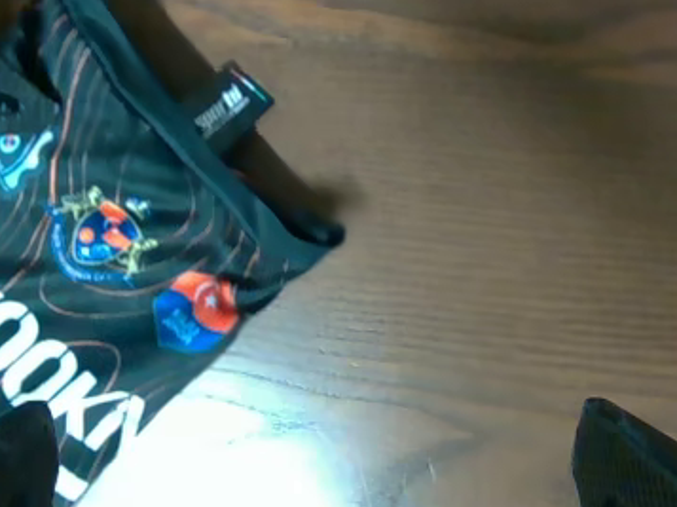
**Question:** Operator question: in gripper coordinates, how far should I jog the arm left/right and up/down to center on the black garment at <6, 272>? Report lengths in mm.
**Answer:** 143 left, 67 down

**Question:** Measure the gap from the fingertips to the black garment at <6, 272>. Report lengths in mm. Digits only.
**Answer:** 238

